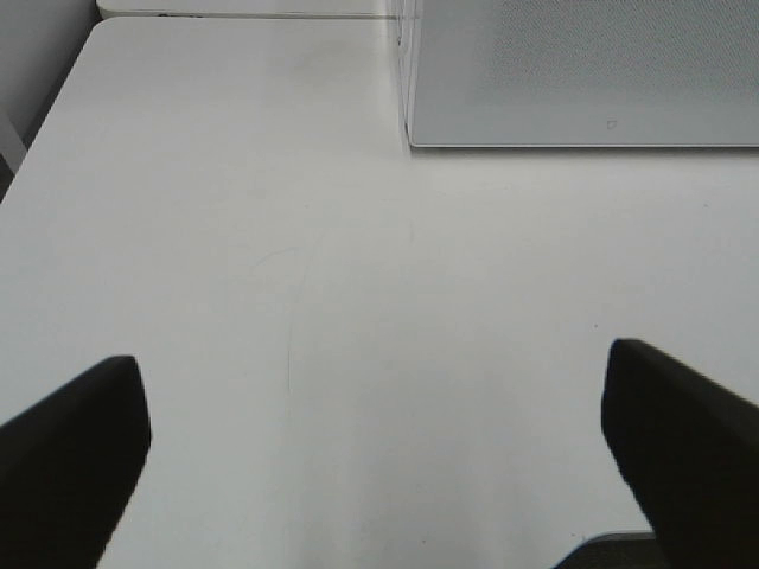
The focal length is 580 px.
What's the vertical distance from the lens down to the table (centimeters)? approximately 36.0 cm
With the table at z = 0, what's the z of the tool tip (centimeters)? approximately 24.6 cm
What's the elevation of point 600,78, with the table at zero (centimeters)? approximately 8.2 cm
